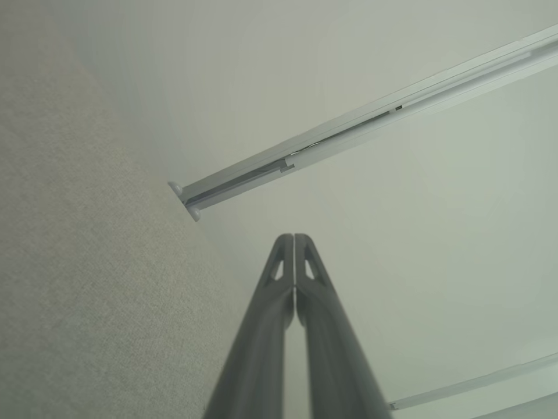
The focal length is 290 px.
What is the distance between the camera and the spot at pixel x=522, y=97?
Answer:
0.541 m.
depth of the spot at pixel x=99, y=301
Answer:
0.195 m.
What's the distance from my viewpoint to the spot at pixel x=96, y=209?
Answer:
0.224 m.
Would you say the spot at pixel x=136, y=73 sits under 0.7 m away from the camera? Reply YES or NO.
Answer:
YES.
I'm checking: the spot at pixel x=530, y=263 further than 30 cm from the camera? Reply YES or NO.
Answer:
YES.
